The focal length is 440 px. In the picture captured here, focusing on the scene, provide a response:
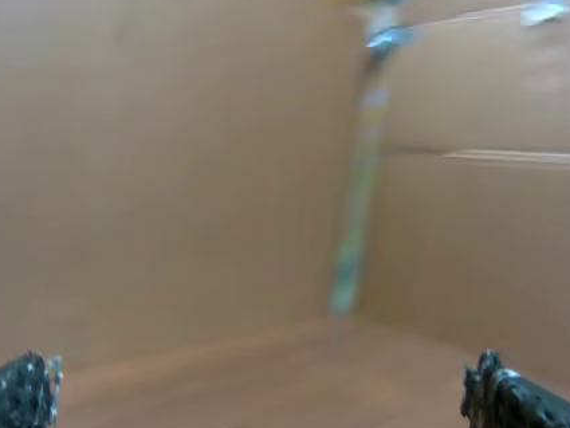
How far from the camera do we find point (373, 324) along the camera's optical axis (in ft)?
3.583

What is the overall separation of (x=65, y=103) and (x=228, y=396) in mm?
487

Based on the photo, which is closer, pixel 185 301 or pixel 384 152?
pixel 185 301

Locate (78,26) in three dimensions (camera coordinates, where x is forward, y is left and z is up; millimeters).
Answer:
(604, 292, 265)

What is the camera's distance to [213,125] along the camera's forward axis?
0.808m

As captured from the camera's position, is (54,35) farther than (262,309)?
No

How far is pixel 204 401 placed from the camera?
2.016 feet

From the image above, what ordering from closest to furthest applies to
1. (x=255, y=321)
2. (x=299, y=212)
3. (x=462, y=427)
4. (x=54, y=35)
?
(x=54, y=35)
(x=462, y=427)
(x=255, y=321)
(x=299, y=212)

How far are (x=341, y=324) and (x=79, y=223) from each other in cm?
66.0

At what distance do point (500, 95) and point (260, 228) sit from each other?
1.906 ft

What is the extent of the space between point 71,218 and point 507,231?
0.835 metres

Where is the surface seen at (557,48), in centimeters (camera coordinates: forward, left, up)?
(88.1, -53.3, 32.3)

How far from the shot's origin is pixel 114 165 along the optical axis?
0.673m

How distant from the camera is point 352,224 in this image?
3.854ft

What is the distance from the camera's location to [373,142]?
1.142 metres

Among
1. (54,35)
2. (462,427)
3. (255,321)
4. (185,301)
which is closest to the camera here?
(54,35)

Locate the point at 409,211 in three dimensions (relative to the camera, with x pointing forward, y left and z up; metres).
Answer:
(1.070, -0.300, 0.006)

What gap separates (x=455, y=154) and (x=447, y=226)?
161 millimetres

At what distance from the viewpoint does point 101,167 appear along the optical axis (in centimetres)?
65.7

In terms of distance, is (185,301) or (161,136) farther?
(185,301)

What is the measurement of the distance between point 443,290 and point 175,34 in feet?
2.549

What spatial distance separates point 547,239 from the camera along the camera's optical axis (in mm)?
880

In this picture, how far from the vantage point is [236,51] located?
0.825m
